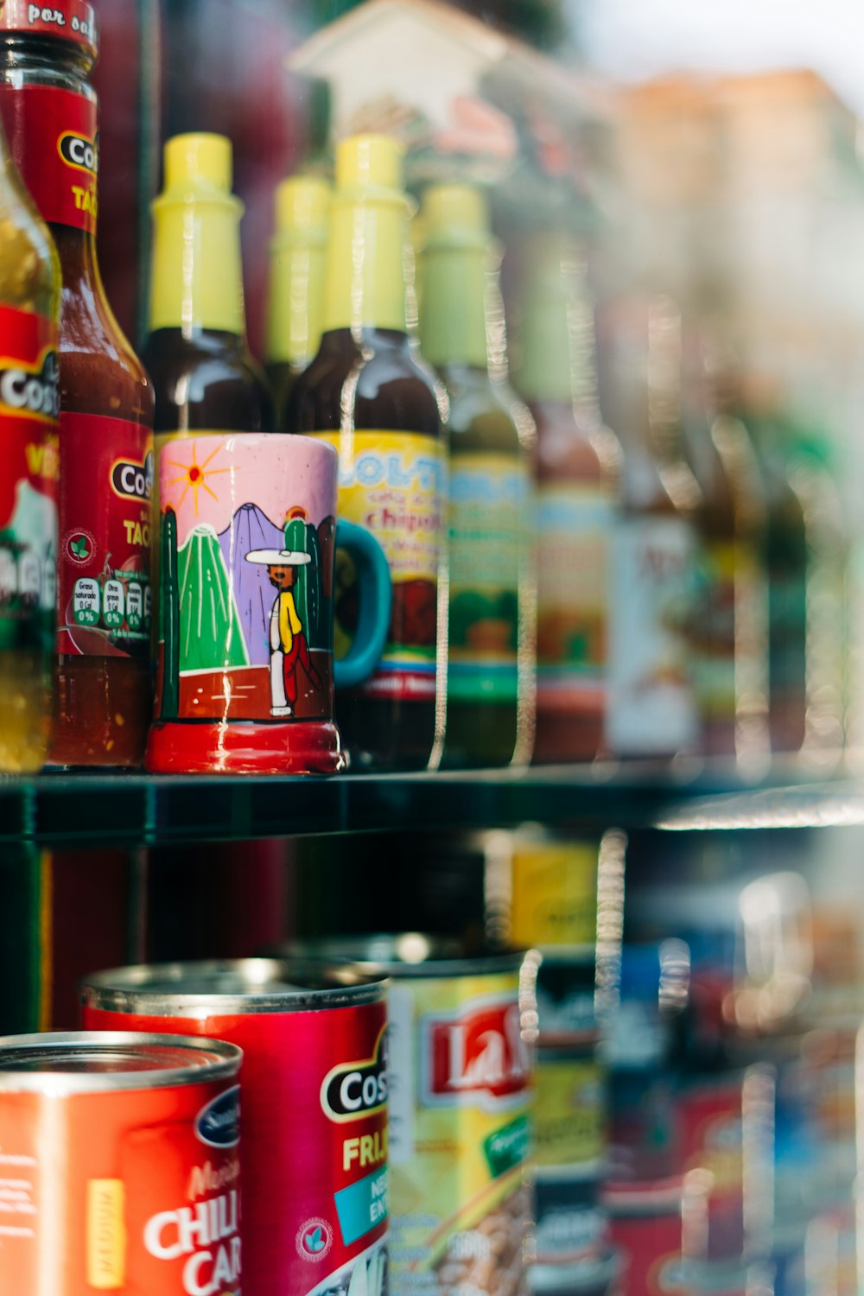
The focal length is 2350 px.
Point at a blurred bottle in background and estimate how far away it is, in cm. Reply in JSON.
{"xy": [482, 485], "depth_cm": 69.0}
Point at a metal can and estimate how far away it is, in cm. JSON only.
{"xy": [570, 1155], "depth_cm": 72.8}
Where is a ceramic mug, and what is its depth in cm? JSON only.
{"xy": [254, 606], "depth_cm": 56.6}
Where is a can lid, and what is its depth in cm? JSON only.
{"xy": [232, 987], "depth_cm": 61.0}
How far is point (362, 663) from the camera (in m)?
0.623
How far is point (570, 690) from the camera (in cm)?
74.4
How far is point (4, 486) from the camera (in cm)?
49.8
